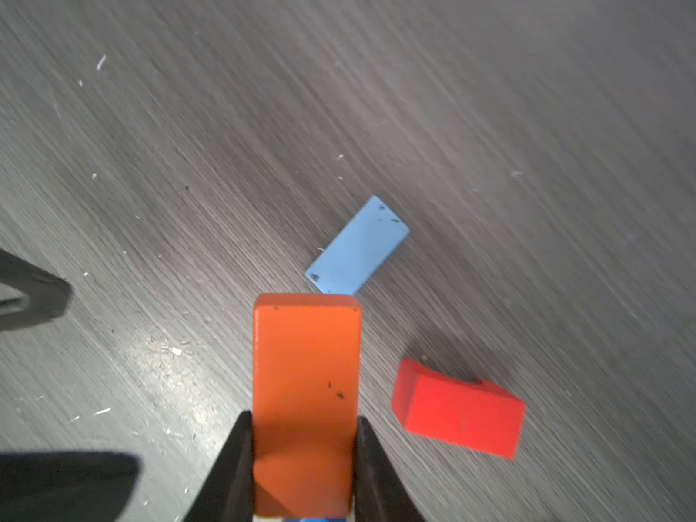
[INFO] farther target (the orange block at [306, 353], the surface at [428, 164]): the surface at [428, 164]
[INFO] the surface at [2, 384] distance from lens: 159 millimeters
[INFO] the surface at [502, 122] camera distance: 193 millimeters
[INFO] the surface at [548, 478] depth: 195 millimeters
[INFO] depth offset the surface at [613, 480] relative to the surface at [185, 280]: 27 millimeters
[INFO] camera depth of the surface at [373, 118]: 185 millimeters
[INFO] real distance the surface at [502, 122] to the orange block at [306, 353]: 189 millimeters
